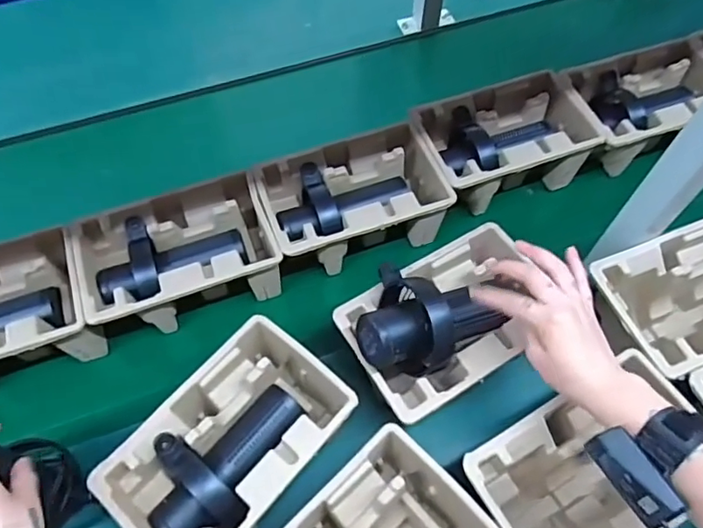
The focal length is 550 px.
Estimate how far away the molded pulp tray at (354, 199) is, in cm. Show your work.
Opposite edges: (273, 231), (443, 174)
Actual size ≈ 23.4 cm
Size in the image = √((443 - 273)² + (231 - 174)²) = 179 px
Distance = focal length × actual size / size in the image = 550 × 23.4 / 179 = 71.9 cm
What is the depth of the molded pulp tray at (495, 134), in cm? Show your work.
Opposite edges: (439, 166), (589, 119)
Actual size ≈ 21.7 cm
Size in the image = √((589 - 439)² + (166 - 119)²) = 157 px
Distance = focal length × actual size / size in the image = 550 × 21.7 / 157 = 76.0 cm
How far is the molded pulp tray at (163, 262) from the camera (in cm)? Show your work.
Opposite edges: (80, 294), (273, 233)
Actual size ≈ 25.5 cm
Size in the image = √((273 - 80)² + (294 - 233)²) = 202 px
Distance = focal length × actual size / size in the image = 550 × 25.5 / 202 = 69.4 cm
